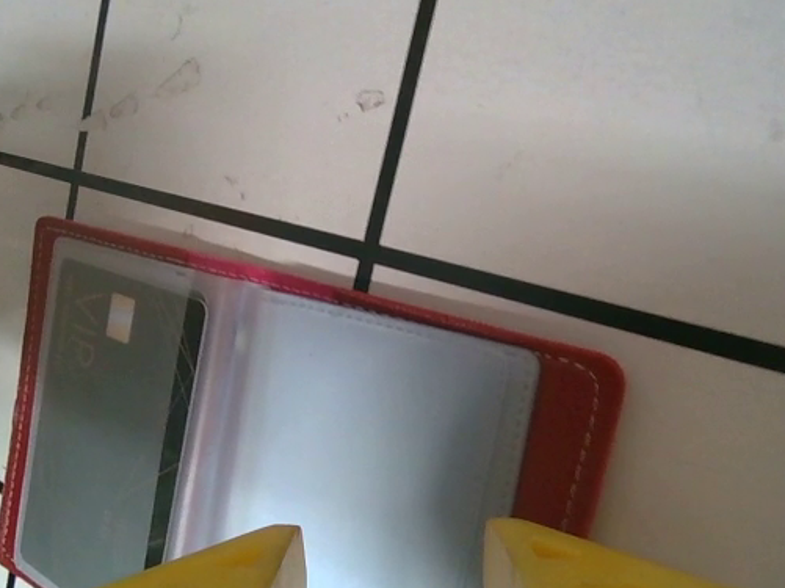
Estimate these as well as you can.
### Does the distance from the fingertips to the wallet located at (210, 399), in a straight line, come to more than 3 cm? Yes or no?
Yes.

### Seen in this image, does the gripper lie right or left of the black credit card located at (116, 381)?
Right.

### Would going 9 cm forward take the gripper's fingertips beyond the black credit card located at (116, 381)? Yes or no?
Yes.

